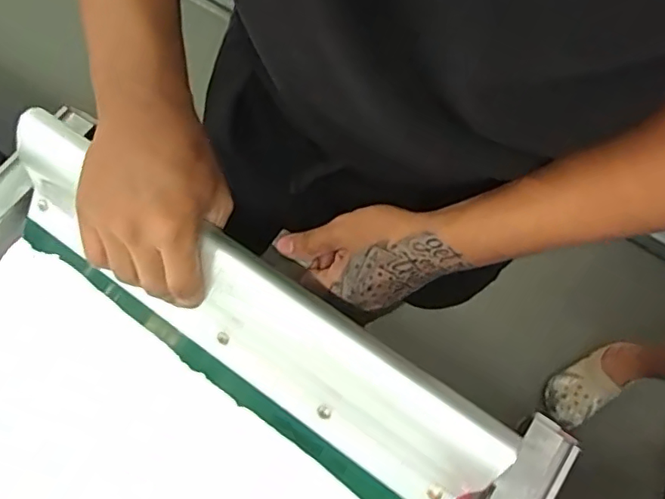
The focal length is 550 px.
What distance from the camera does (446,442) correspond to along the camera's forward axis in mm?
344

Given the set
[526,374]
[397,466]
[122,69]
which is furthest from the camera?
[526,374]

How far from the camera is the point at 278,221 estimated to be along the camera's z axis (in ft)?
1.545

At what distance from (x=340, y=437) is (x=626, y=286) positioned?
1174 millimetres

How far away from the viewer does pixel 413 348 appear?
4.650 feet

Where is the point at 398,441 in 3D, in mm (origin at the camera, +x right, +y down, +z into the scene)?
(44, 132, 374)

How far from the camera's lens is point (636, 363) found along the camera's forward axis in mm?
1252

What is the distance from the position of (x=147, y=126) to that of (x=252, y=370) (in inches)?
7.47

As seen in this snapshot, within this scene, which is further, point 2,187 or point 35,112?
point 2,187

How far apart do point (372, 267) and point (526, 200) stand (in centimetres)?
11.3

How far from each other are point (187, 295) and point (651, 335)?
122.5cm

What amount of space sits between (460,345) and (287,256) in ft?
3.409

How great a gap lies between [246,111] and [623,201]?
29.4 centimetres

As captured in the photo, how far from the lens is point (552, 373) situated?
1.316 m

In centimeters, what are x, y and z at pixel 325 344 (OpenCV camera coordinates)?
(-0.6, 6.4, 36.6)

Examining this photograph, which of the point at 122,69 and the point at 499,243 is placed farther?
the point at 499,243

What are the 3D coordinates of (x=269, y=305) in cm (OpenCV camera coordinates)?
(-4.4, 3.9, 36.8)

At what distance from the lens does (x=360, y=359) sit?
358 mm

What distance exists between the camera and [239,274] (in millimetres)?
365

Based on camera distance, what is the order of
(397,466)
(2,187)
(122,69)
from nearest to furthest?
(122,69), (397,466), (2,187)

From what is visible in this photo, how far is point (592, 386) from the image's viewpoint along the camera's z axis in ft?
4.104

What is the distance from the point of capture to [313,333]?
0.367 metres

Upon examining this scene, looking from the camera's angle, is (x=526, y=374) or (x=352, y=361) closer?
(x=352, y=361)
